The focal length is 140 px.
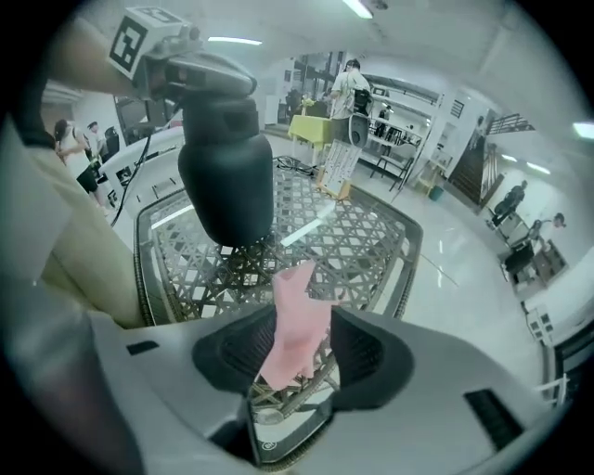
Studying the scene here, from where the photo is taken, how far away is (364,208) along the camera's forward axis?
1.287 ft

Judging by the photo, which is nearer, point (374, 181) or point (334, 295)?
point (334, 295)

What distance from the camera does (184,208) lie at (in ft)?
1.061

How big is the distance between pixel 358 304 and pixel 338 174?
1.072 feet

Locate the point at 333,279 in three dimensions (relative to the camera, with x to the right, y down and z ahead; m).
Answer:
(0.061, 0.075, 0.242)

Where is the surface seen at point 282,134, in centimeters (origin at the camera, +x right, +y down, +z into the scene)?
(-50.7, -303.2, 357.0)

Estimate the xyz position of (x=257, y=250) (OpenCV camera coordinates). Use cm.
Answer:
(-8.4, 2.6, 27.0)

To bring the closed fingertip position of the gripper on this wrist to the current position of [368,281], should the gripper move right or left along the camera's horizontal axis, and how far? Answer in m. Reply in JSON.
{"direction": "right", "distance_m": 0.136}

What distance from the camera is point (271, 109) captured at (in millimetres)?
3791

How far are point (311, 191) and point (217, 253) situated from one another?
1.022ft

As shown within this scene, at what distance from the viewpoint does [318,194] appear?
1.349 feet

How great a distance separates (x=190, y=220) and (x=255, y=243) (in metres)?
0.197

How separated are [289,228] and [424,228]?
2.032 m

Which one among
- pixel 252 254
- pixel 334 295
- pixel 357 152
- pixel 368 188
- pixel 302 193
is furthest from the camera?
pixel 368 188

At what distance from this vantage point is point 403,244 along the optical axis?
0.316 metres

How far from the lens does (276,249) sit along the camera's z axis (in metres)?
0.275

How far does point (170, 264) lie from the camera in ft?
0.738

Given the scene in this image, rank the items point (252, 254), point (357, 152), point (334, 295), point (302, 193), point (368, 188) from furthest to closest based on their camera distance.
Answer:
point (368, 188), point (302, 193), point (357, 152), point (252, 254), point (334, 295)

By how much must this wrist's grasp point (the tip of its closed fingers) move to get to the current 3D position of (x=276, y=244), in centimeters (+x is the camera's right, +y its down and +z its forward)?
(-4.1, -3.9, 17.5)

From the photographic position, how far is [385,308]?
207 mm

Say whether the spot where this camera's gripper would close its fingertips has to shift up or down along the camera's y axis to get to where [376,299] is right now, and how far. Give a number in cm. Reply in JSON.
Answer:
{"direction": "down", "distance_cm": 5.6}

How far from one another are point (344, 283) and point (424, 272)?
1.367m

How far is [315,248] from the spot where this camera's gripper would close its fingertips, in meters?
0.184

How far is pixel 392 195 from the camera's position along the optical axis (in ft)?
6.273

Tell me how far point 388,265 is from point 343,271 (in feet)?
0.353

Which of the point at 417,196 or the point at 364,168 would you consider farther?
the point at 364,168

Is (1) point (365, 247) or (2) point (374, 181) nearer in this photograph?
(1) point (365, 247)
